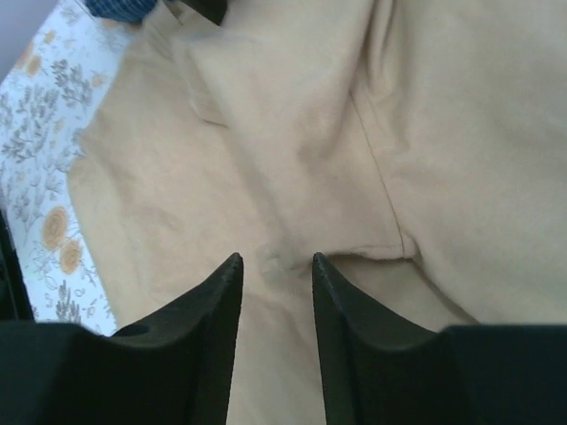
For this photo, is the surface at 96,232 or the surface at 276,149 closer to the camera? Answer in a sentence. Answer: Pretty sure it's the surface at 276,149.
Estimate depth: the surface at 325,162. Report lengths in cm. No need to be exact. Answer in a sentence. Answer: I'd estimate 18 centimeters.
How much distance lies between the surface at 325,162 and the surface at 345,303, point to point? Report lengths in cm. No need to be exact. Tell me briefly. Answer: About 9 centimeters.
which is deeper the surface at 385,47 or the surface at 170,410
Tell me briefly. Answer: Farther: the surface at 385,47
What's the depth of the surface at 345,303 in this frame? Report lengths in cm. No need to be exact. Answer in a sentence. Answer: The depth is 9 centimeters.
